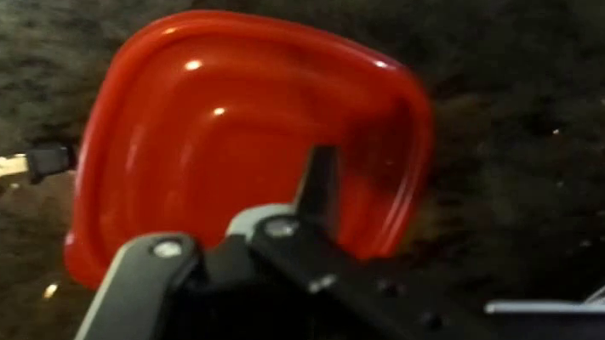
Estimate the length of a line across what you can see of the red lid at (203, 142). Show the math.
Real size ≈ 18.1 cm
Endpoints: (28, 161), (433, 118)
Apparent size = √((433 - 28)² + (161 - 118)²) = 407 px
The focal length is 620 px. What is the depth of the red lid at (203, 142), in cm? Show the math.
Distance = focal length · real size / apparent size = 620 · 18.1 / 407 = 27.6 cm
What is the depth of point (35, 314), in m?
0.328
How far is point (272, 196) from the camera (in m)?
0.304
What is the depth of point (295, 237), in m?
0.113
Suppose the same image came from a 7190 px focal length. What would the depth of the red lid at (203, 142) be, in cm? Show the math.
Distance = focal length · real size / apparent size = 7190 · 18.1 / 407 = 319.8 cm
